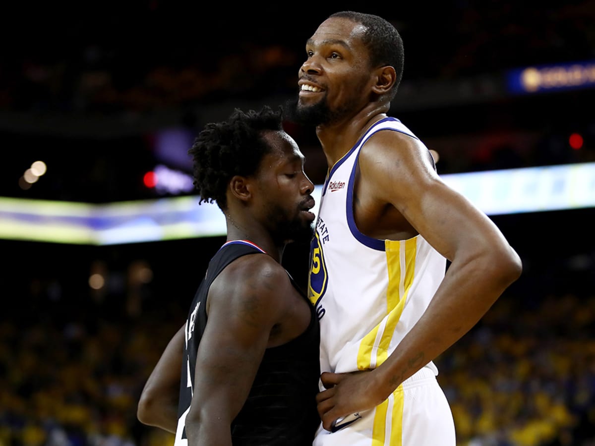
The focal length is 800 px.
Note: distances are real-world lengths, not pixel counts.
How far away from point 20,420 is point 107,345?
3734 mm

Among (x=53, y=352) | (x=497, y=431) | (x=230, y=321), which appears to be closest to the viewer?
(x=230, y=321)

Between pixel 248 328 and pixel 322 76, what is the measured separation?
1.00 m

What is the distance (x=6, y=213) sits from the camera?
15.7m

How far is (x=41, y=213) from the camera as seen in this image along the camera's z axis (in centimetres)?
1592

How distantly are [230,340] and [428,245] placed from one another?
0.74 metres

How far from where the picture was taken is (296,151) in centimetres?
304

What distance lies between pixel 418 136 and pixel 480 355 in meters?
4.87

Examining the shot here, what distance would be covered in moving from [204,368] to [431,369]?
31.1 inches

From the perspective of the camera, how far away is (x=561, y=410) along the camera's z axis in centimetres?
1032

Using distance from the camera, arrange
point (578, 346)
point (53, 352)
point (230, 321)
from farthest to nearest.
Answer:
point (53, 352)
point (578, 346)
point (230, 321)

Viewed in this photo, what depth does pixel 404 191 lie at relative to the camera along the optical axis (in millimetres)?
2490

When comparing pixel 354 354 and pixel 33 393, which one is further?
pixel 33 393

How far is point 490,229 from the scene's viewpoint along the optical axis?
7.73 feet

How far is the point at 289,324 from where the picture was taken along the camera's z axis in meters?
2.71

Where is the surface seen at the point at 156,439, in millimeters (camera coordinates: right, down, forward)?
(-1991, 3066, 11344)

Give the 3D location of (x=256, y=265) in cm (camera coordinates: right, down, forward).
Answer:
(-14, 14, 269)

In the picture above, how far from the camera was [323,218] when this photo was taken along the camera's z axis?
9.41 ft

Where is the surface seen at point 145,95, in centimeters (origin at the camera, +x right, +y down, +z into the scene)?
(-320, -269, 1684)

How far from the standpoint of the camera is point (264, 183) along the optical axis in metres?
2.94

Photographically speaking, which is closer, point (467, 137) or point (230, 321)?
point (230, 321)

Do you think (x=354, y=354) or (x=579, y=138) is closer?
(x=354, y=354)

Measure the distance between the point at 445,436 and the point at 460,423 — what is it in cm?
843
